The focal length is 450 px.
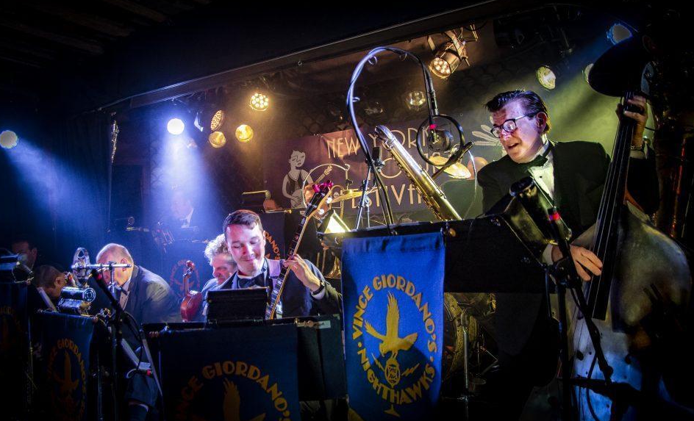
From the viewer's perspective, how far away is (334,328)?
252cm

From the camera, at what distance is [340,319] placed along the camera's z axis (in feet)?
8.26

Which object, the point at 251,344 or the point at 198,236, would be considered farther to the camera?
the point at 198,236

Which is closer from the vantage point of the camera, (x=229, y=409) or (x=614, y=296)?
(x=614, y=296)

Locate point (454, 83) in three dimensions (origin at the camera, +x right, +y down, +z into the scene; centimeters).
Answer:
(155, -183, 642)

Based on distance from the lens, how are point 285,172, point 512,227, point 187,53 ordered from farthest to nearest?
point 285,172
point 187,53
point 512,227

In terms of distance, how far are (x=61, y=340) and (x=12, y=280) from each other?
1340mm

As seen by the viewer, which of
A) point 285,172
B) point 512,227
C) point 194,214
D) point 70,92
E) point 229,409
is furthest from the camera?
point 194,214

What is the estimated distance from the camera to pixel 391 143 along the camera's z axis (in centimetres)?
276

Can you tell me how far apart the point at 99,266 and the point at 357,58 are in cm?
436

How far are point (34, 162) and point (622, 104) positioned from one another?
6974mm

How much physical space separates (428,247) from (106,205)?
474cm

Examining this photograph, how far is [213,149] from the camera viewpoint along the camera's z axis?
9059 millimetres

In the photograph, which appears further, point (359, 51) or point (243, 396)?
point (359, 51)

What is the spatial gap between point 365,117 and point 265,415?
5.48 m

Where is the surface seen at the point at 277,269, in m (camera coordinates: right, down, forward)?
(-0.67, 0.56, 4.29)

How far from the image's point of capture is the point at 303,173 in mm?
7298

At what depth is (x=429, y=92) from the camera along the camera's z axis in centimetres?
240

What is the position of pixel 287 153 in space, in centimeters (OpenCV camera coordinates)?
(-99, -95, 749)

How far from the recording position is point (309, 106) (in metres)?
7.80

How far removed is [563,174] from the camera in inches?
109

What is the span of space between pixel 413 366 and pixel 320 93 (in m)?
6.26

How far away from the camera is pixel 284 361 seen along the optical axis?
8.08 feet
